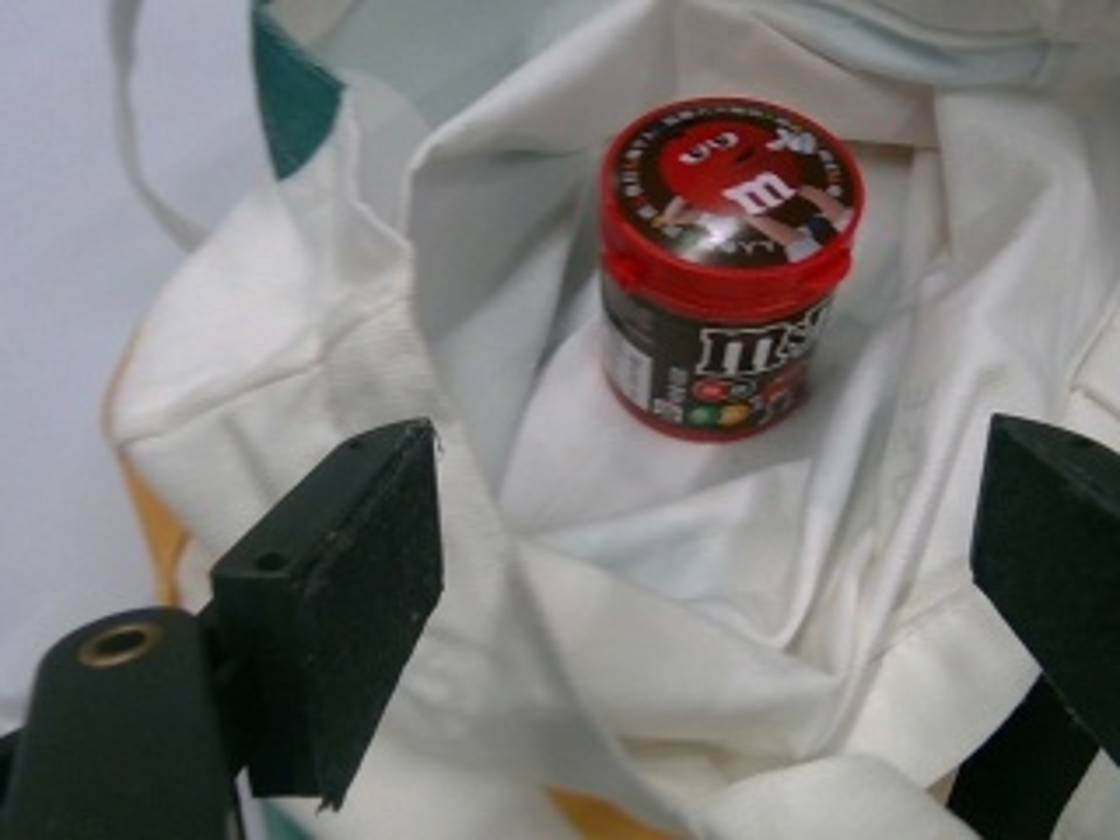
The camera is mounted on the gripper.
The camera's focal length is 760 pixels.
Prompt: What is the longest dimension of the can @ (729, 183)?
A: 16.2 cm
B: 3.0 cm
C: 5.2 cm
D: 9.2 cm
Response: D

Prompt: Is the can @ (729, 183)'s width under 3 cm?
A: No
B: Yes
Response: A

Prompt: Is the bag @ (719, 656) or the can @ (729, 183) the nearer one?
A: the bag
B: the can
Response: A

